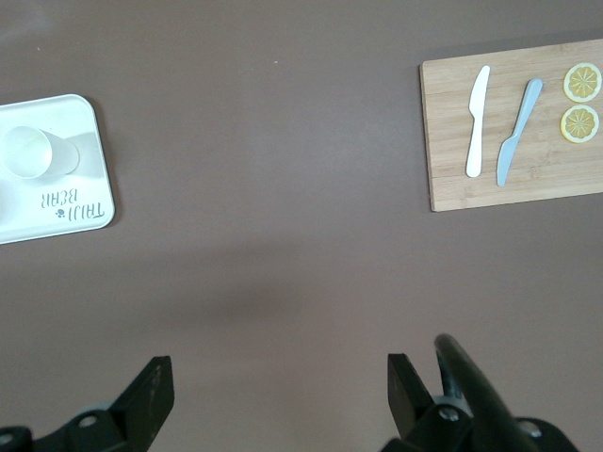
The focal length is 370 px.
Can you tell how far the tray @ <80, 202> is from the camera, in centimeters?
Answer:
The camera is 61.1 cm from the tray @ <80, 202>.
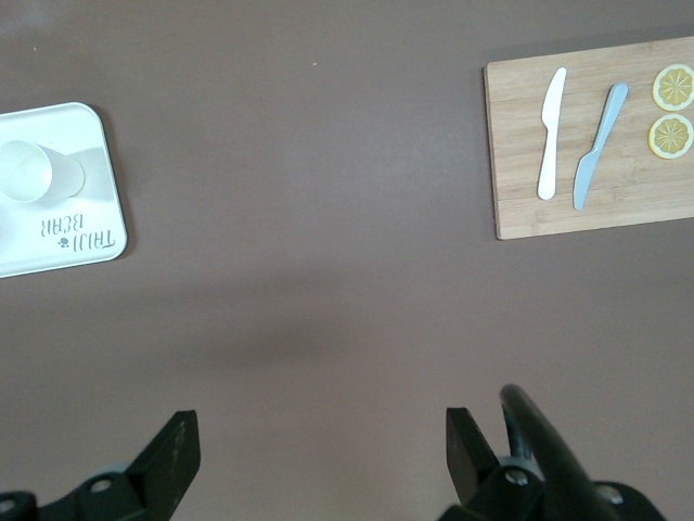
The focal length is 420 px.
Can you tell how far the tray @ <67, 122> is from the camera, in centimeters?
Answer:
The camera is 58.1 cm from the tray @ <67, 122>.
